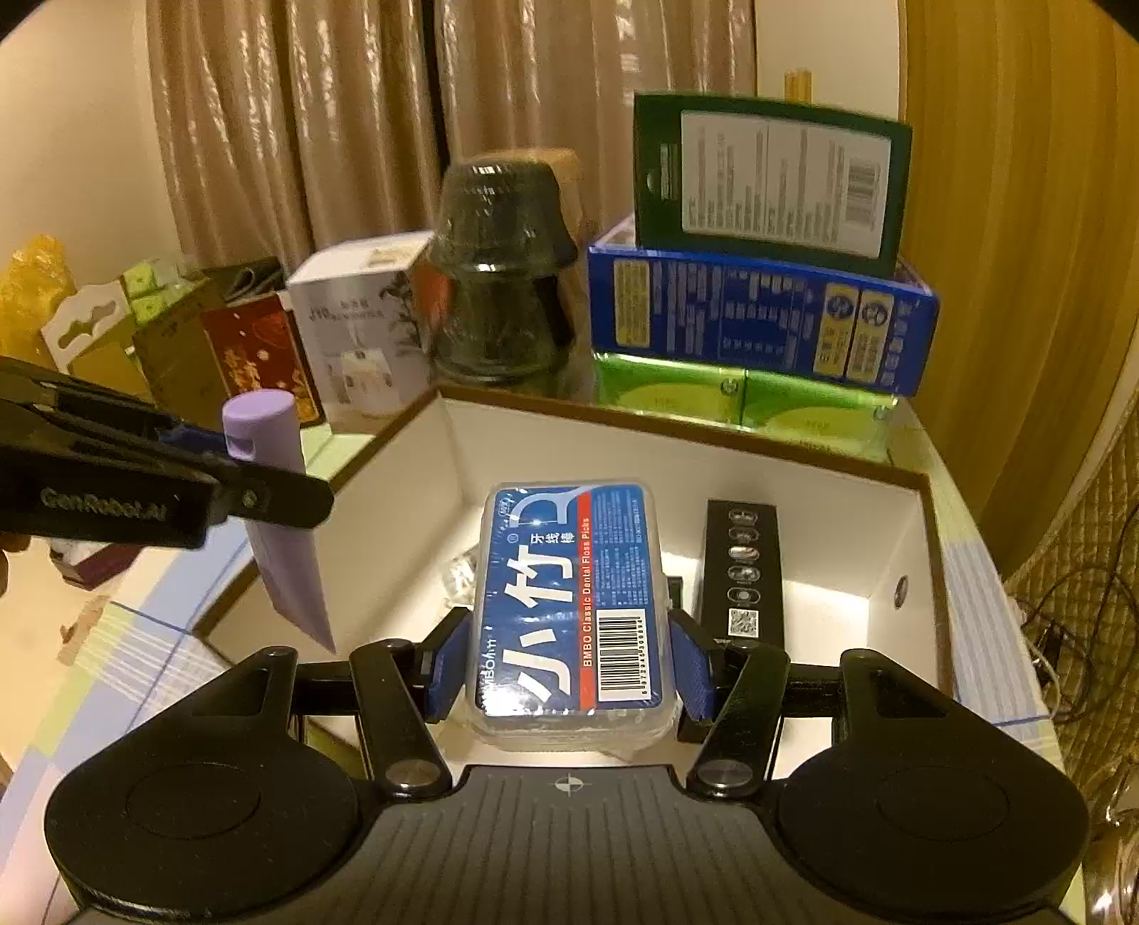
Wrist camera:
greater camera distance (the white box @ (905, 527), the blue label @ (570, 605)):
the white box
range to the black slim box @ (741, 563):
27.7 centimetres
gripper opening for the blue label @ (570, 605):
4.3 centimetres
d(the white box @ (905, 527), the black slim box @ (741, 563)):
11.9 centimetres
